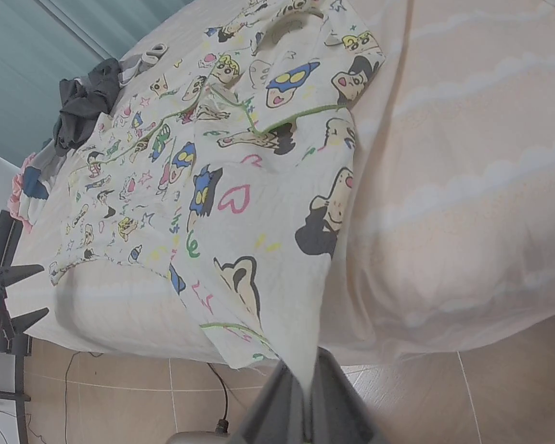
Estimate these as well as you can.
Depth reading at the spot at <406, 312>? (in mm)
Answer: about 138 mm
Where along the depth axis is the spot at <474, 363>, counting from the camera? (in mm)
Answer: about 367 mm
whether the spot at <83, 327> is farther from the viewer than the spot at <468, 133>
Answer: yes
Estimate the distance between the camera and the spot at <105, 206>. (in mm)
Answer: about 334 mm
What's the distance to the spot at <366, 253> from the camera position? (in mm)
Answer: about 144 mm
